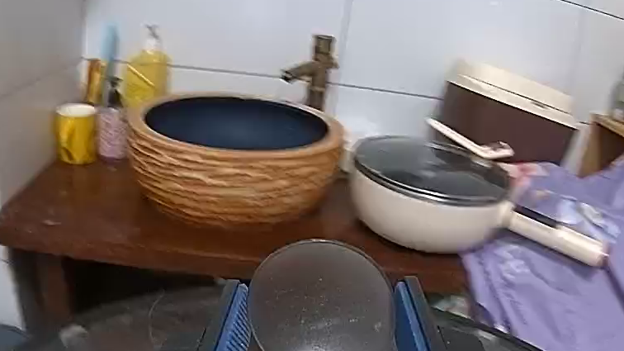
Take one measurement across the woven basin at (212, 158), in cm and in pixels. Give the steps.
Real size: about 33.9 cm
Edge pixels: (130, 160), (338, 160)
Apparent size = 338 - 130 = 208 px
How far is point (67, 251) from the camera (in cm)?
71.1
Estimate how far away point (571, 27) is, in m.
1.13
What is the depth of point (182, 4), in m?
1.05
